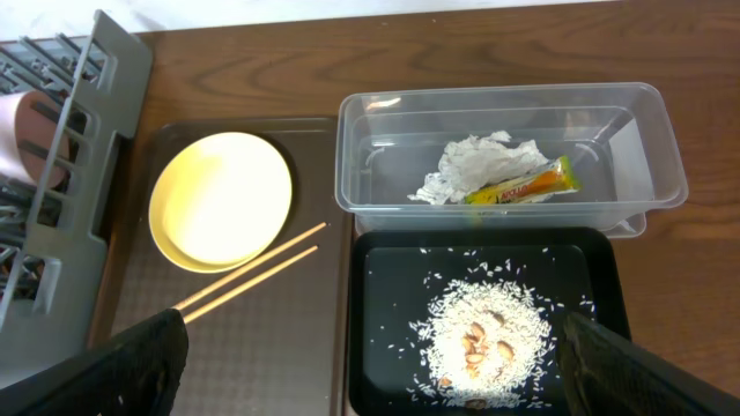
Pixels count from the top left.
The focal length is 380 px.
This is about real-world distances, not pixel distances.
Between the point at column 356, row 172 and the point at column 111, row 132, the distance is 34.0 centimeters.
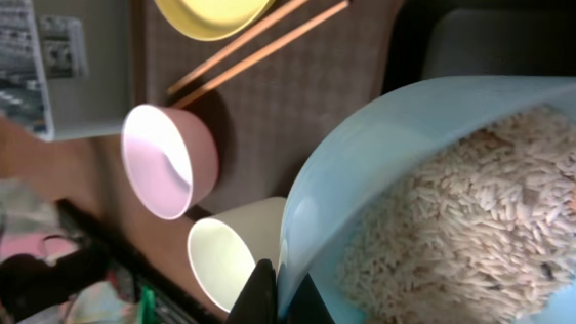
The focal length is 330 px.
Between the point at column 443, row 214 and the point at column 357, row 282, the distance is 4.0 centimeters.
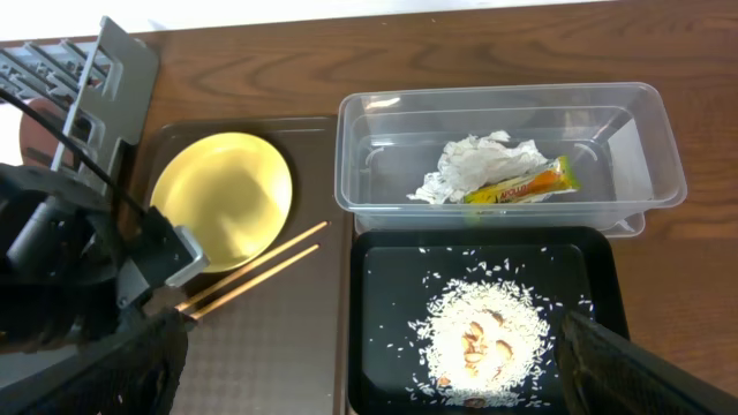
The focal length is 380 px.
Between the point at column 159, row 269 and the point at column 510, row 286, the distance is 34.8 centimeters.
